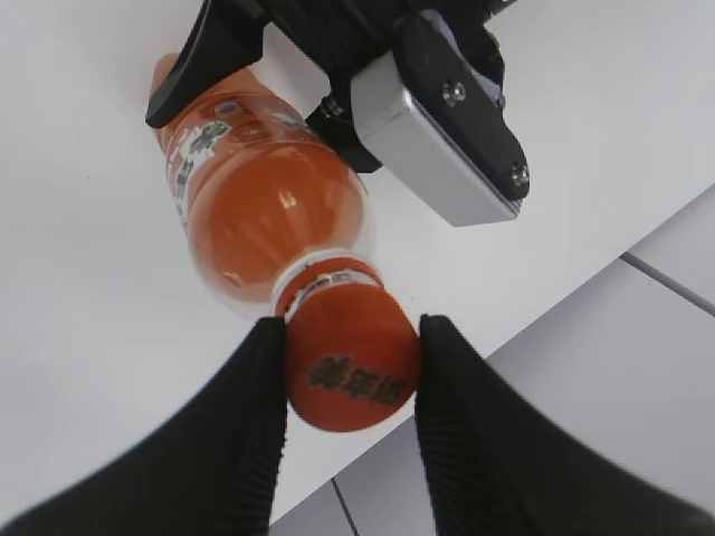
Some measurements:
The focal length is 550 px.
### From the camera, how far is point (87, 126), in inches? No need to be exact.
12

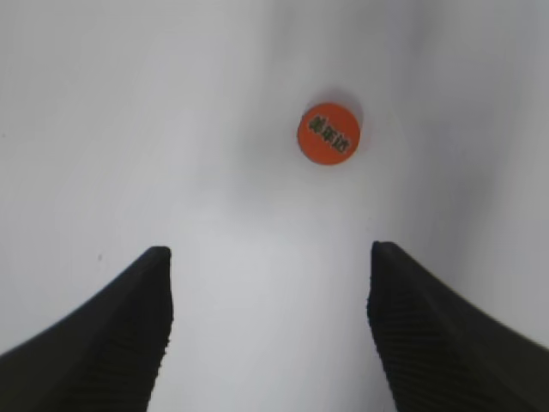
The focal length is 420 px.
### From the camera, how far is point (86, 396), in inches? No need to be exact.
3

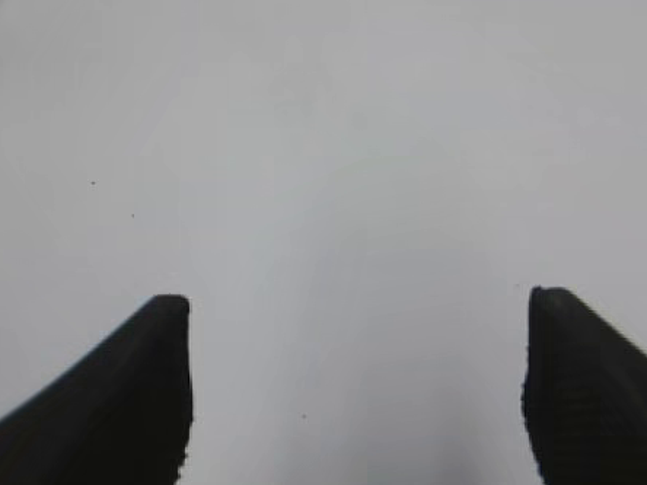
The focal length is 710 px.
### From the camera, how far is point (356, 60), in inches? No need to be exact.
19

